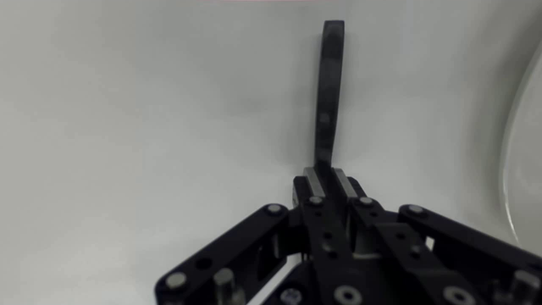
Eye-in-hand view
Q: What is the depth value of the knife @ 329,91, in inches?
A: 5.8
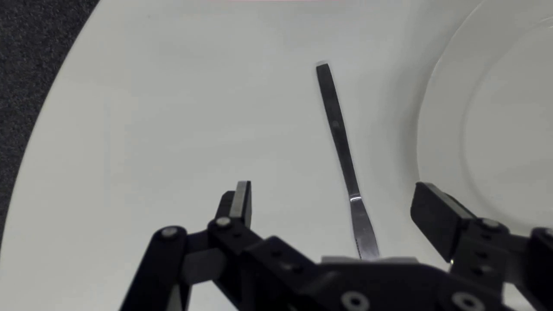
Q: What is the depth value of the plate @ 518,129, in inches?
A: 9.2
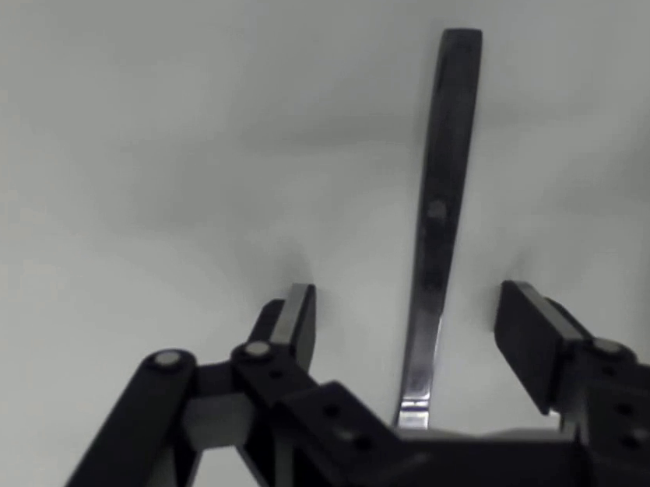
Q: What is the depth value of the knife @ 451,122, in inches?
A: 5.7
